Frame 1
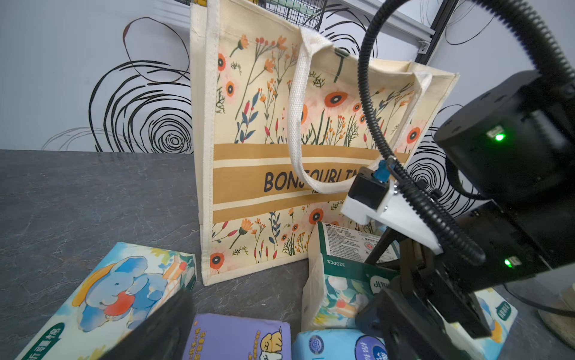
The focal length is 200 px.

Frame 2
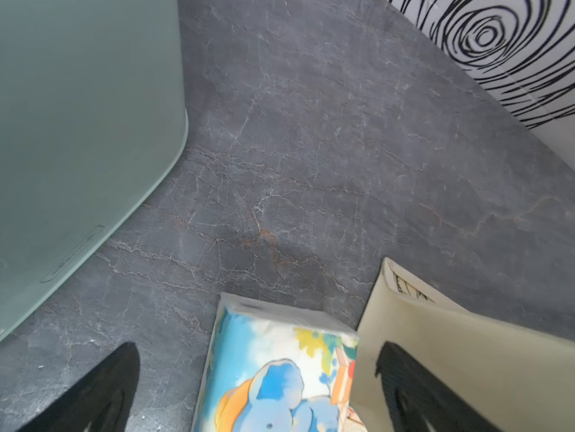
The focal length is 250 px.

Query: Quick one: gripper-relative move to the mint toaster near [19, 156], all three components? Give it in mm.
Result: Left 65 millimetres, then up 69 millimetres, then forward 4 millimetres.
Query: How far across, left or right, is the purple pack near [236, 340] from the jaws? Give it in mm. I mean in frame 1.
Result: Left 46 millimetres.
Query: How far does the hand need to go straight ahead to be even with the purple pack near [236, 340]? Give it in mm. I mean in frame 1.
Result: 42 millimetres.
